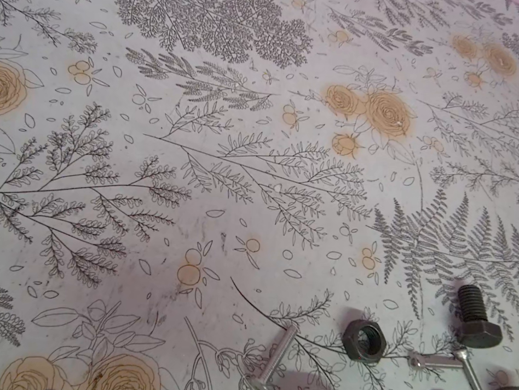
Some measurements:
Operator: Hauling the silver screw seen at (x=275, y=355) over to the black nut seen at (x=362, y=339), which side of the silver screw seen at (x=275, y=355) is the leading side, left or right?
(A) right
(B) left
Robot: A
Operator: Which side of the black nut seen at (x=362, y=339), right or left as the camera sees it, would you poke so that it slides closer to the silver screw seen at (x=275, y=355)?
(A) left
(B) right
Robot: B
